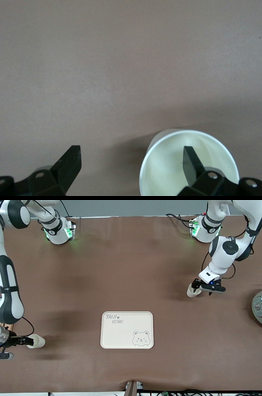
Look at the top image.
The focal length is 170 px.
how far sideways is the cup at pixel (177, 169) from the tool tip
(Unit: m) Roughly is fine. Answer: 0.05 metres right
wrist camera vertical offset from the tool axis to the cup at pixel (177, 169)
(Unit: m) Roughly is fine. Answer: 0.04 metres down
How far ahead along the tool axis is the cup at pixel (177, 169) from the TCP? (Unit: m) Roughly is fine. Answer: 0.04 metres
